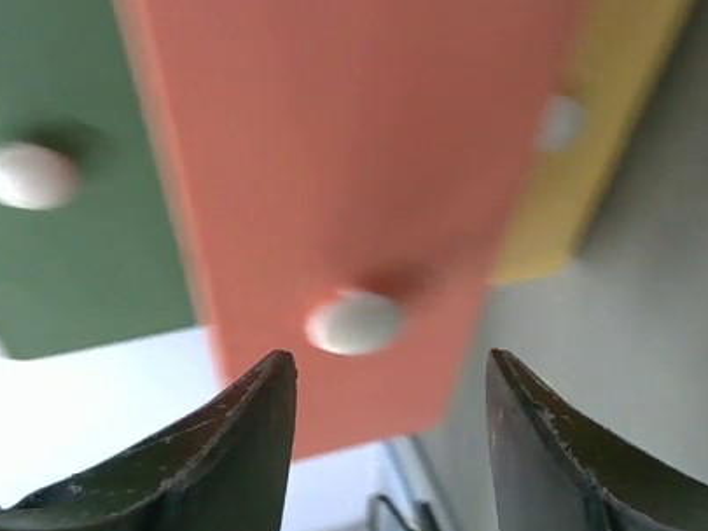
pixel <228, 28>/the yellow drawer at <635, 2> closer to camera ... Pixel <228, 28>
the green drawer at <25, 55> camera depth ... 0.158m
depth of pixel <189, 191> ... 0.117m
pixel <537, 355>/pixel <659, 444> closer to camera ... Pixel <659, 444>
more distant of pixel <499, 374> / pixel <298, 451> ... Pixel <298, 451>
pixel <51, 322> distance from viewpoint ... 0.238m
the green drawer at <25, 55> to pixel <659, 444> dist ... 0.231m
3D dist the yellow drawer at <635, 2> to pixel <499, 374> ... 0.111m
